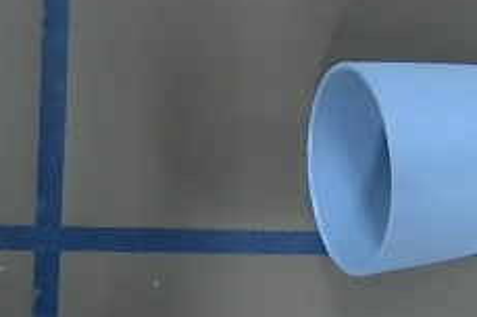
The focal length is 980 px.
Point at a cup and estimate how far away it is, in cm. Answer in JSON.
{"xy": [440, 161], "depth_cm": 33.6}
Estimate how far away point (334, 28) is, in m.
0.391
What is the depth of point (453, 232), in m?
0.346
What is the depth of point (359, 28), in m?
0.394
